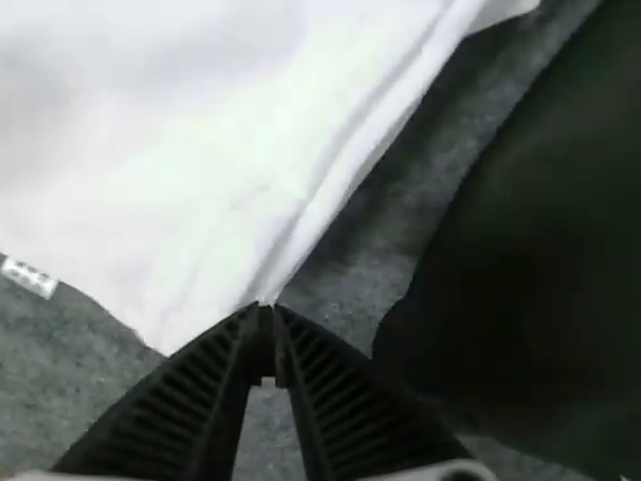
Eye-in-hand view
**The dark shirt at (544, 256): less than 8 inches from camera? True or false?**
true

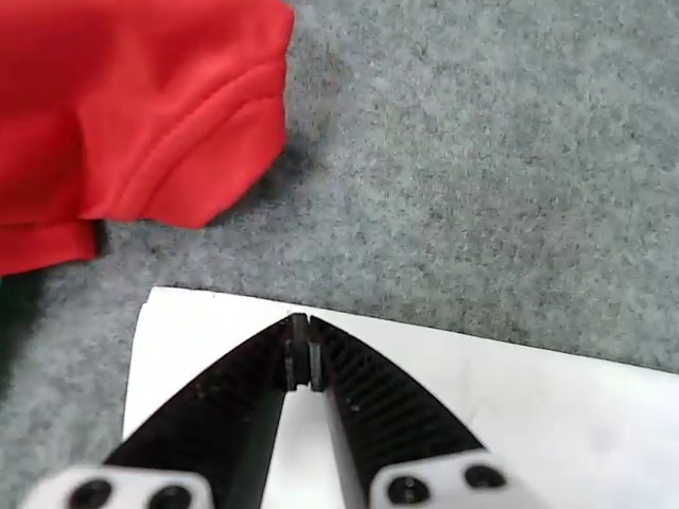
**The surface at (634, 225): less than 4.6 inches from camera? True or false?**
false

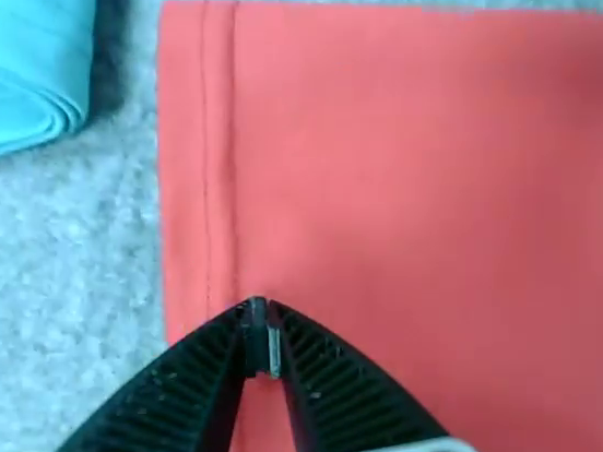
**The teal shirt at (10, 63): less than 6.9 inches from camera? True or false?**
true

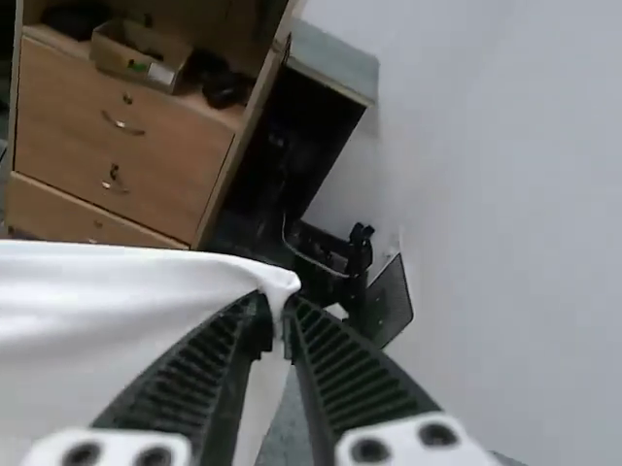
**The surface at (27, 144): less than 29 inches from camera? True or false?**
false

